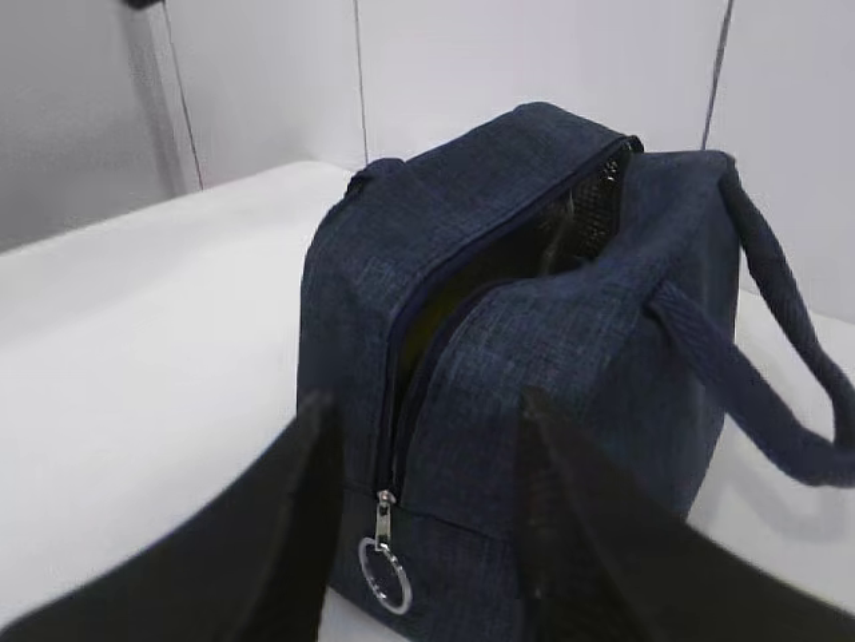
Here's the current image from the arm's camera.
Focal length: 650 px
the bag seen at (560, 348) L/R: Right
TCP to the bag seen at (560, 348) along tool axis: 6.6cm
